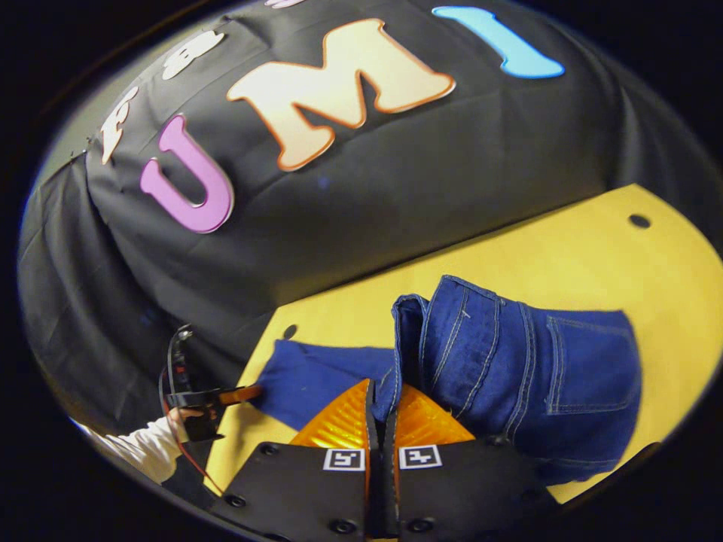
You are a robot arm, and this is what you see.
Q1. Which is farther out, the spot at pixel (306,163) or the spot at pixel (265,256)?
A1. the spot at pixel (265,256)

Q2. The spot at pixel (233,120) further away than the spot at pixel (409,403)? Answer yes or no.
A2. yes

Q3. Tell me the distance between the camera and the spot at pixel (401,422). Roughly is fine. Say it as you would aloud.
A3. nine centimetres

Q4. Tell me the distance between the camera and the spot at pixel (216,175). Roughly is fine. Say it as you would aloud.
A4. forty-one centimetres

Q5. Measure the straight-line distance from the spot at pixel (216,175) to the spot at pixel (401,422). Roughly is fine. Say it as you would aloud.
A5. fifty-six centimetres

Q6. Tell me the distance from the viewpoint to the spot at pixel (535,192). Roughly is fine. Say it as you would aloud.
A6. thirty-seven centimetres

